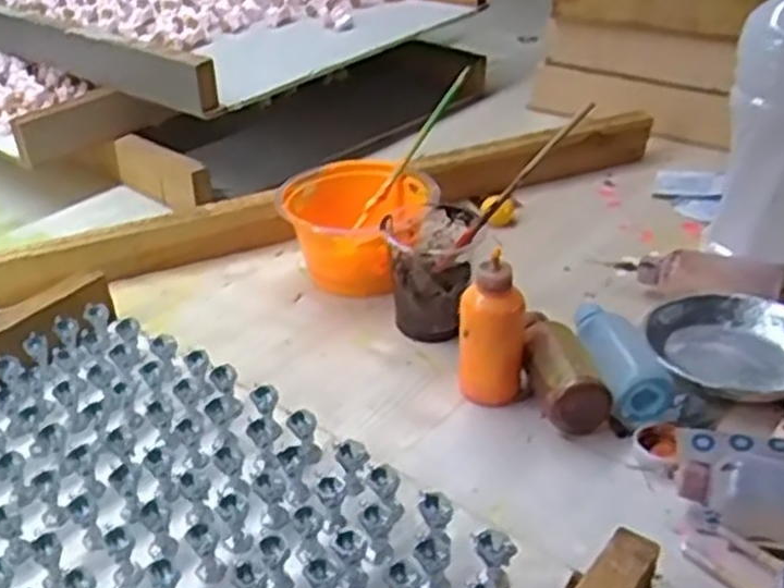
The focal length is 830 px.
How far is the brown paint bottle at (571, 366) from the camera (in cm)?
49.4
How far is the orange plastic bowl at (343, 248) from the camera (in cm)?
62.8
